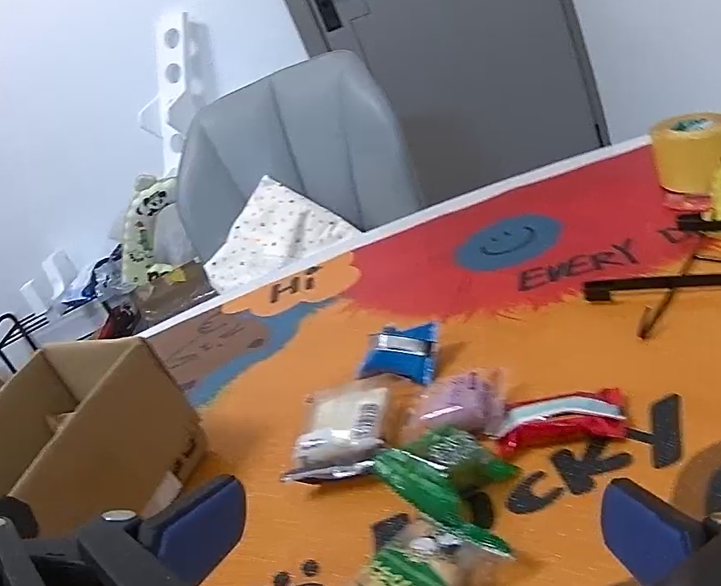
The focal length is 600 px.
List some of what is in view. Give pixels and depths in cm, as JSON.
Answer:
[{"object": "yellow tape roll", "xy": [692, 151], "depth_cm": 43.5}, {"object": "green packet", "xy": [448, 464], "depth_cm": 27.7}, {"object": "blue packet", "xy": [400, 352], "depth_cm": 39.6}, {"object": "open cardboard box", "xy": [113, 420], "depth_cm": 35.4}, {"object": "red packet", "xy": [563, 422], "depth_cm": 29.3}, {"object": "pale cracker pack", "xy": [342, 432], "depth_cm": 33.7}]

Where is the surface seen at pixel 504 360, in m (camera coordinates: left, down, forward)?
(-0.093, 0.043, 0.380)

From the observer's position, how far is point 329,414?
359 mm

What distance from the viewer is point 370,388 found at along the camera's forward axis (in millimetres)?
367

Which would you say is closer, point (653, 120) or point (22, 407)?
point (22, 407)

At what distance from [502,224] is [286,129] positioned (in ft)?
2.414

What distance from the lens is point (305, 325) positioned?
53.5cm

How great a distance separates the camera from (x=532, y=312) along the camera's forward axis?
1.350ft

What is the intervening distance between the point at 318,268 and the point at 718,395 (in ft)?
1.408

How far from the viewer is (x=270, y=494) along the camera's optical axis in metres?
0.362

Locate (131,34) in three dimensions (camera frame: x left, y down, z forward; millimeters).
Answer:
(806, -899, 1851)

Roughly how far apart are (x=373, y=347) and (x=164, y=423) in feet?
0.499

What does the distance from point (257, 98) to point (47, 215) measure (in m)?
1.415

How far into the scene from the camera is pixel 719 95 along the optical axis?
3.496 feet

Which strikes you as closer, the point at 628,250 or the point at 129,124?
the point at 628,250

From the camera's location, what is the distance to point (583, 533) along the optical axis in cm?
24.8

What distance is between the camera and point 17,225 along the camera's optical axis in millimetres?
2165

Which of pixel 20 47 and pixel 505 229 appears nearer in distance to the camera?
pixel 505 229
